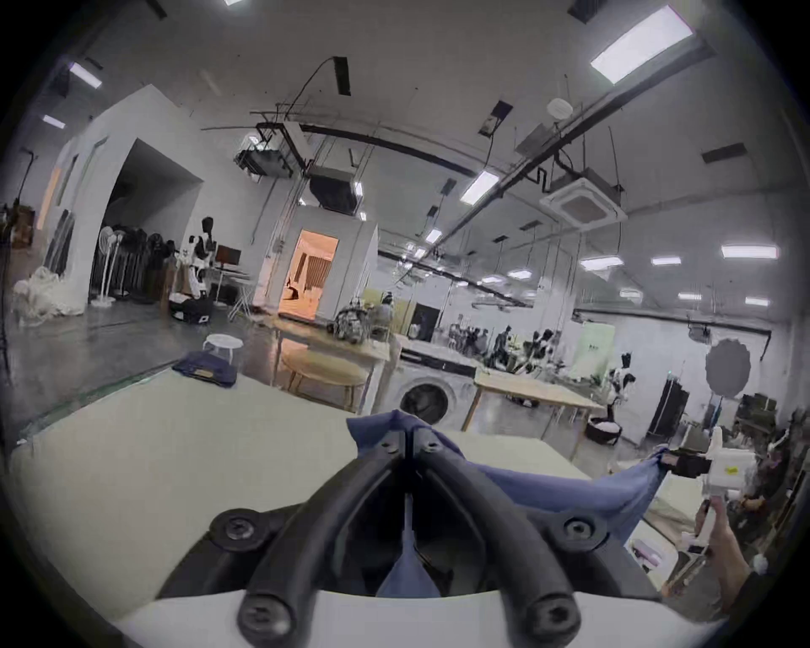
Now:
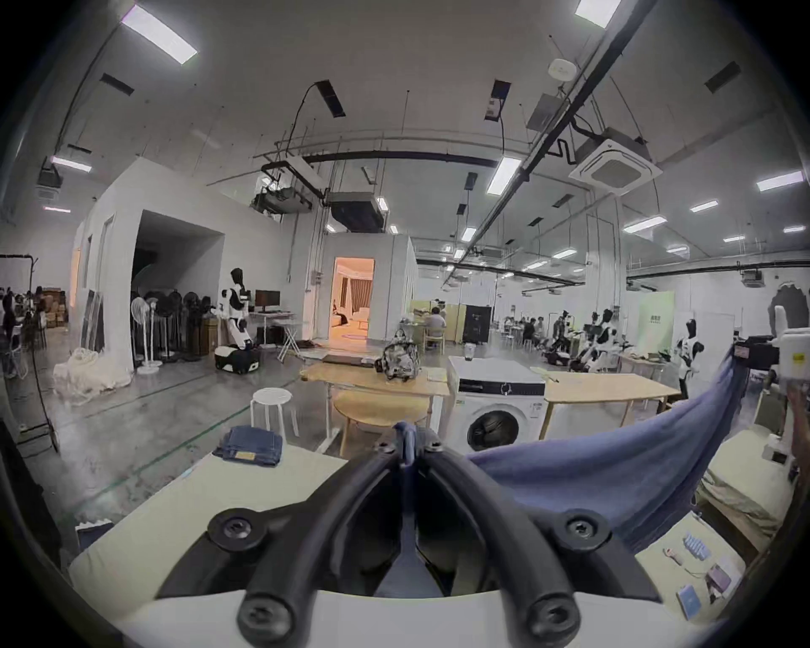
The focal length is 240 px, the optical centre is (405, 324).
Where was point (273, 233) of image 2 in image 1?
[248, 192]
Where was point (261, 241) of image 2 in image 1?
[235, 197]
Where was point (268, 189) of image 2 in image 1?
[256, 147]
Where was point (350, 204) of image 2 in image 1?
[329, 181]
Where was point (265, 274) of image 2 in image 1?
[230, 230]
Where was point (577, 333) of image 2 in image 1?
[516, 349]
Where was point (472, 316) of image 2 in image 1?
[419, 315]
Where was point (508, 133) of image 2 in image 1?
[495, 151]
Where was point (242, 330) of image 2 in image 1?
[200, 280]
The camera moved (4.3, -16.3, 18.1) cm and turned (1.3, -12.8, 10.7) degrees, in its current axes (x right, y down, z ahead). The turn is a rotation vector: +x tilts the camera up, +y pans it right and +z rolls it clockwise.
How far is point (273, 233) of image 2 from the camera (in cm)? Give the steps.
Same point in image 1: (248, 192)
Lens distortion: too large to triangulate
Estimated depth ≈ 518.6 cm
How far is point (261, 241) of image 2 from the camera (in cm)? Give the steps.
Same point in image 1: (235, 197)
Lens distortion: too large to triangulate
Estimated depth ≈ 480.9 cm
